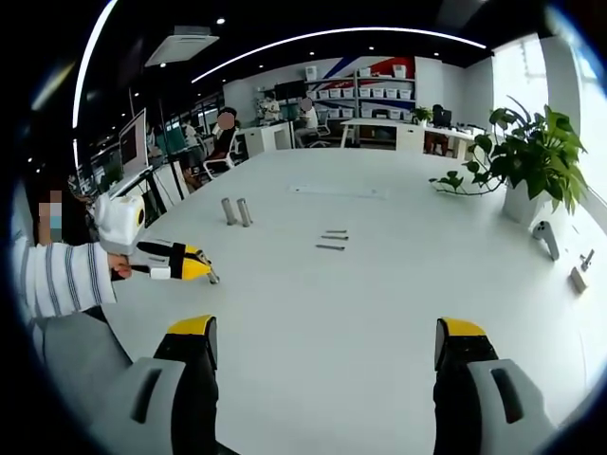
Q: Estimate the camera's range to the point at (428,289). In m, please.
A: around 0.258 m
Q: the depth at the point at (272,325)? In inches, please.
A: around 9.5 in
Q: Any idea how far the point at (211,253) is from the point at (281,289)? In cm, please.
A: around 19.1 cm
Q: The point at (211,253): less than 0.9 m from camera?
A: yes
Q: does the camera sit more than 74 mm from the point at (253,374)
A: yes
